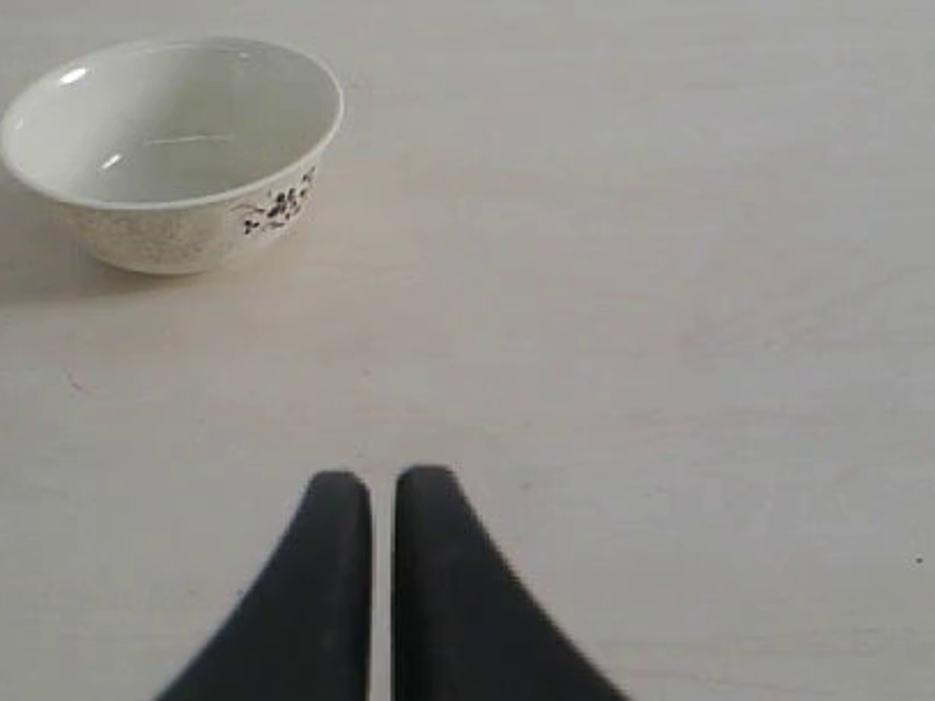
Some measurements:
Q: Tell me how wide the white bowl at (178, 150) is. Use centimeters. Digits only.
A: 11.0
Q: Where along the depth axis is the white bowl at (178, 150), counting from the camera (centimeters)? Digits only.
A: 47.3
